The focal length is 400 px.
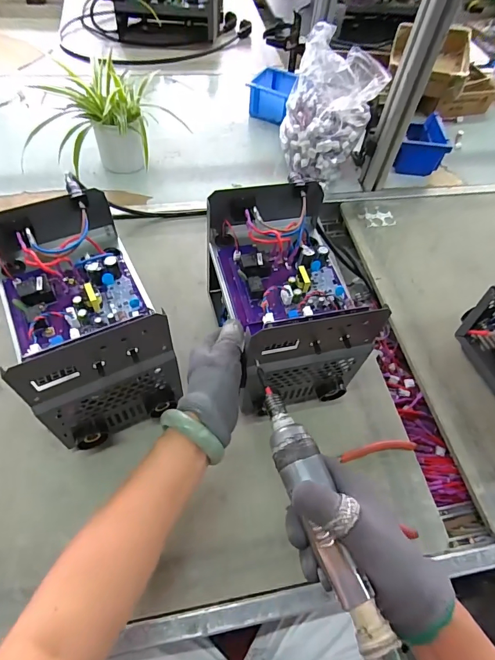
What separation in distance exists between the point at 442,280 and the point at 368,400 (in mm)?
297

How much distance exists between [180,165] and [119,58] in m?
0.53

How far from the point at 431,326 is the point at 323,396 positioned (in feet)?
0.80

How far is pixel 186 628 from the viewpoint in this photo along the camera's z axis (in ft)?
1.31

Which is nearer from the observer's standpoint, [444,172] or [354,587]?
[354,587]

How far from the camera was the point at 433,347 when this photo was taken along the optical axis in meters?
0.61

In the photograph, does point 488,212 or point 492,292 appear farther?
point 488,212

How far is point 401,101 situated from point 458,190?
0.857ft

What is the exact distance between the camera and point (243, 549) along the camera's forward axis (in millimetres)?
446

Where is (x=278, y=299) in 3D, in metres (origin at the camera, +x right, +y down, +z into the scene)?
(0.036, -0.035, 0.458)

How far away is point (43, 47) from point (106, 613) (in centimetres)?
143.5

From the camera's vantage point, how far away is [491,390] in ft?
1.85

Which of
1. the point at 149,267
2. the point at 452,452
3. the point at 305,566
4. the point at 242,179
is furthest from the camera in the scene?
the point at 242,179

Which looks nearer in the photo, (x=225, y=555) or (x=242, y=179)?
(x=225, y=555)

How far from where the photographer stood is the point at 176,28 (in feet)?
3.53

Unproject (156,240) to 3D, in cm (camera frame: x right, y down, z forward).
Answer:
(-15.6, -15.3, 68.4)

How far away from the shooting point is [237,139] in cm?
85.8

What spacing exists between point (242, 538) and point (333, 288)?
307 mm

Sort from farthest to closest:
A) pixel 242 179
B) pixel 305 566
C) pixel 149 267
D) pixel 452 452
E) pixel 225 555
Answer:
pixel 242 179 → pixel 149 267 → pixel 452 452 → pixel 225 555 → pixel 305 566

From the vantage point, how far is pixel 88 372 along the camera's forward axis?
388mm

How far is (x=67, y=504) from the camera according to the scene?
0.47 metres

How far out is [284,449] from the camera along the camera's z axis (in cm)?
35.3

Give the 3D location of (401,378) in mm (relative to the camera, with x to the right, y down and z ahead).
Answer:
(243, 77, 630)
